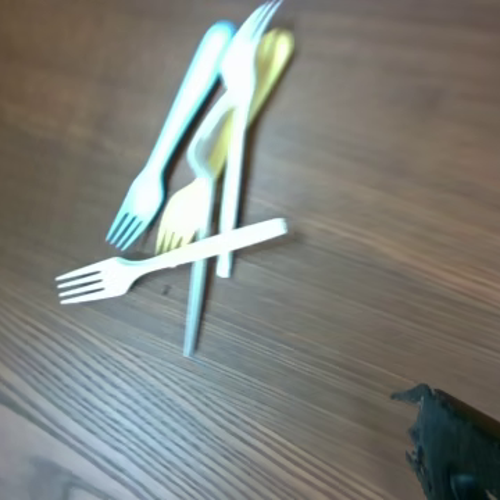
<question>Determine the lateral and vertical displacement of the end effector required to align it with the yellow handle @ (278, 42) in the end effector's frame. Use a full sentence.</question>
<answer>To line the gripper up with the yellow handle @ (278, 42), it should move 4.4 cm to the right and 6.6 cm up.</answer>
